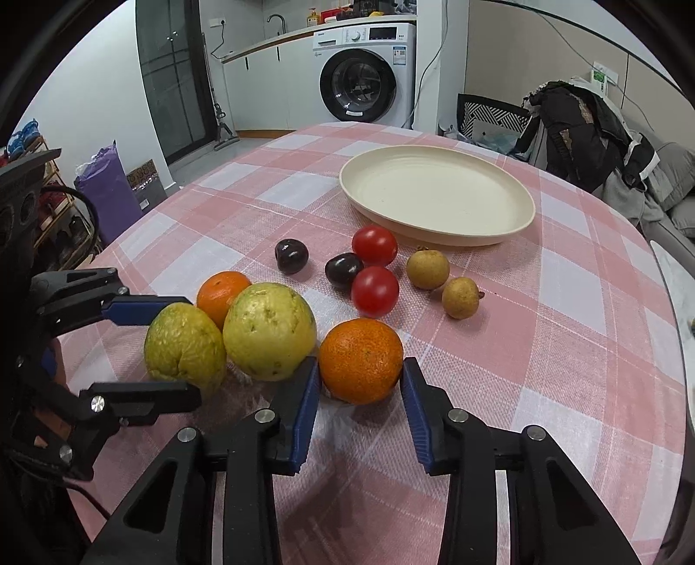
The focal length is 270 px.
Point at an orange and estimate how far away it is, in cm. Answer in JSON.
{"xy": [361, 360], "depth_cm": 10.7}
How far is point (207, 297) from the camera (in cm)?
13.6
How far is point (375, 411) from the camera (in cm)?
12.3
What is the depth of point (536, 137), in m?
0.902
